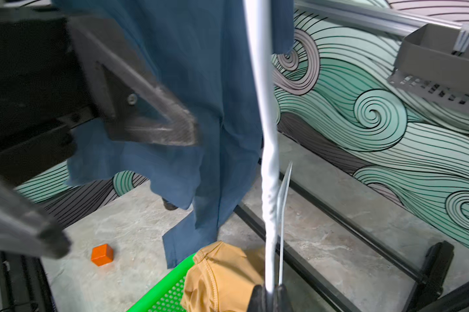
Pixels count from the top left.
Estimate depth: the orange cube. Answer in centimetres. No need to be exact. 48 centimetres
